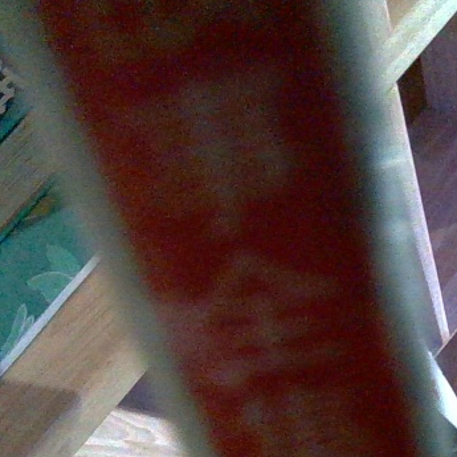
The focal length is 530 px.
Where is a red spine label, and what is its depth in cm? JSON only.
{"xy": [208, 106], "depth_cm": 4.5}
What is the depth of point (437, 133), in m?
0.87
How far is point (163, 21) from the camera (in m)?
0.04
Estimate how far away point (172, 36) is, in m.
0.04
